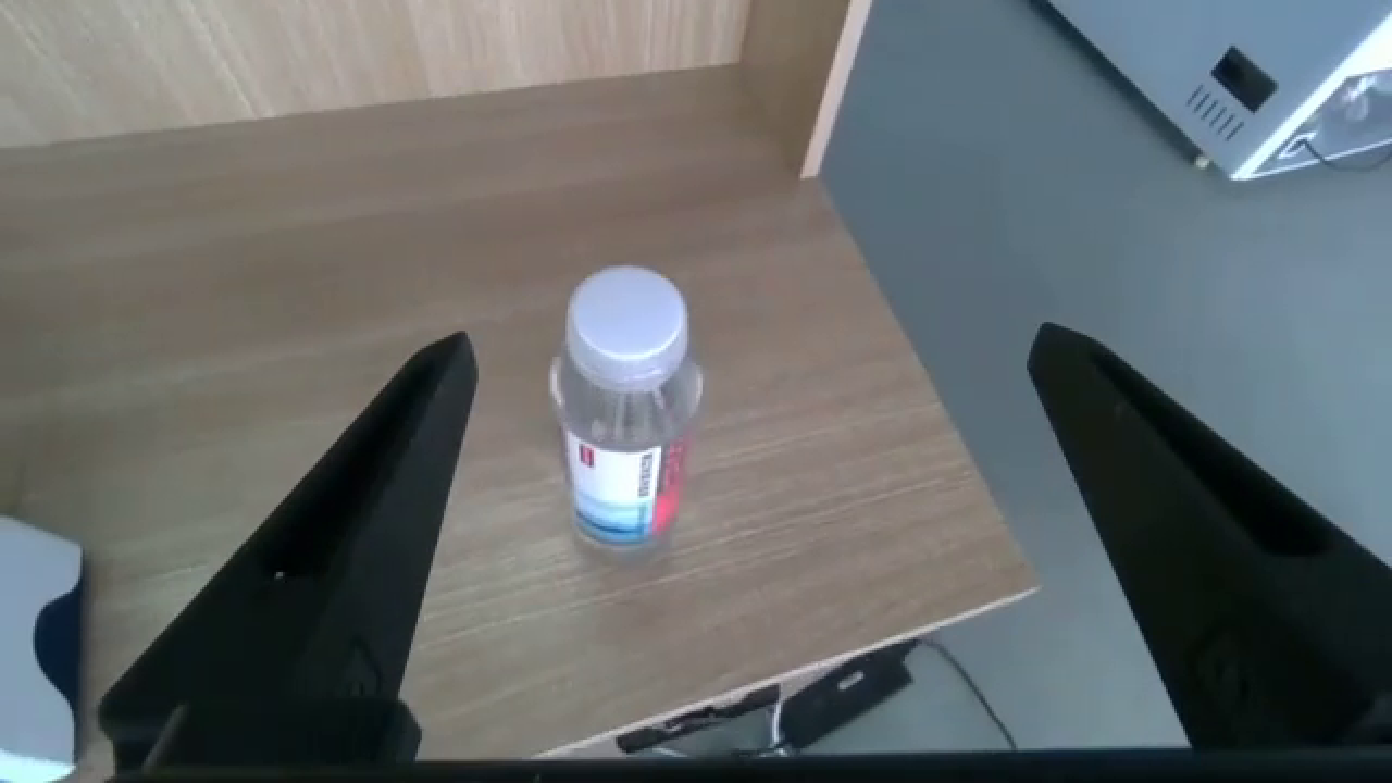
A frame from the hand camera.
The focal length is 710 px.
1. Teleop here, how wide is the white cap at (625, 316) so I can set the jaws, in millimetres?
Looks like 37 mm.
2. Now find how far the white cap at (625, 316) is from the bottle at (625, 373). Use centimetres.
~1.8 cm
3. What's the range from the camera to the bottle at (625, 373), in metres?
0.228 m or so.
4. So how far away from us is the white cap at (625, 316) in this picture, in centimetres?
Around 22.9 cm.
